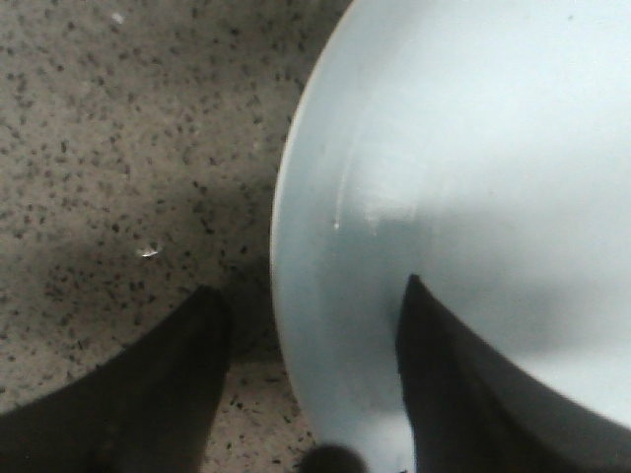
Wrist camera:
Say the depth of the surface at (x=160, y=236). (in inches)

Maybe 4.8 in.

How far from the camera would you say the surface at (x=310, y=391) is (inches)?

The camera is 4.9 in from the surface at (x=310, y=391).

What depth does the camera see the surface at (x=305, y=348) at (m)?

0.124 m, roughly.

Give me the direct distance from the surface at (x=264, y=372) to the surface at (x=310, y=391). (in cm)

It's about 1.3 cm.

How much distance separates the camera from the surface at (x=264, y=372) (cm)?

Maybe 12.8 cm.

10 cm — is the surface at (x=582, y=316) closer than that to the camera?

nope

